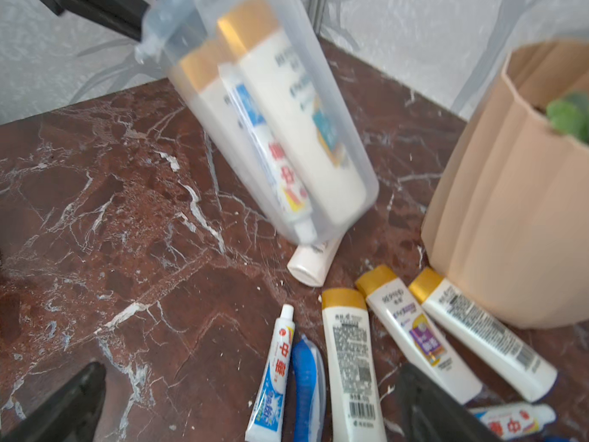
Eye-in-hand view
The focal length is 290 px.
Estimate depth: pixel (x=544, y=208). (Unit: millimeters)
226

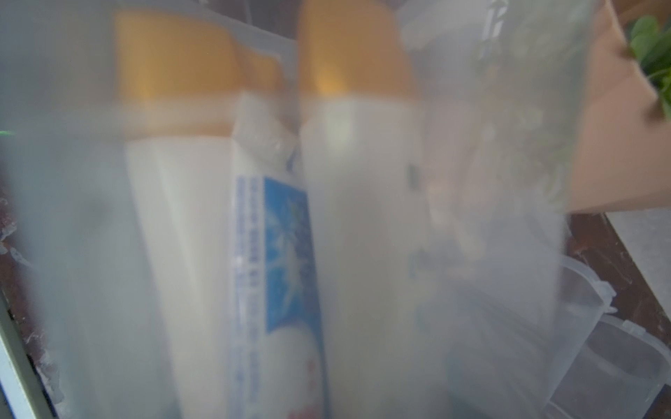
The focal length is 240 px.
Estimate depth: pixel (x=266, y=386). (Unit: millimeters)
82

